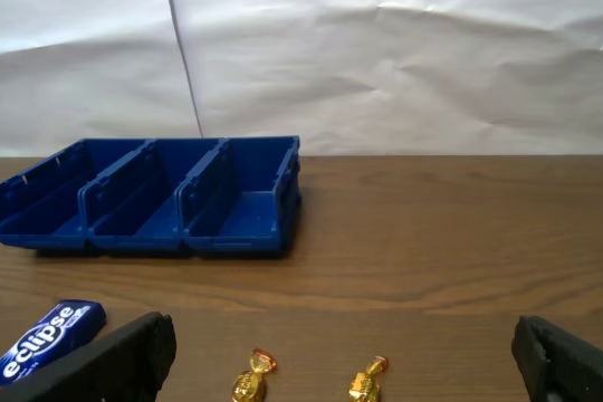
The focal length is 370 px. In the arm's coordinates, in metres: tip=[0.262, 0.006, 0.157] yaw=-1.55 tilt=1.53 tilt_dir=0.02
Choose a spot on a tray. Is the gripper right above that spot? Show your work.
Tray: at (149, 195)
Spot straight below the gripper: below the picture
Gap right in the picture ≈ -0.263 m
Gap up in the picture ≈ 0.328 m
Picture right, in the arm's axes = (cos(yaw), sin(yaw)) = (cos(-1.55), sin(-1.55)) = (0.021, -1.000)
Picture up, in the arm's axes = (-sin(yaw), cos(yaw)) = (1.000, 0.021)
Move = gap right * picture right + gap up * picture up = -0.263 * (0.021, -1.000) + 0.328 * (1.000, 0.021) = (0.322, 0.270) m
Target = tip + move = (0.262, 0.006) + (0.322, 0.270) = (0.584, 0.276) m
Distance to move = sqrt(0.322^2 + 0.270^2) = 0.420 m
Lined up (within 0.02 m)? 0.420 >= 0.02, so no
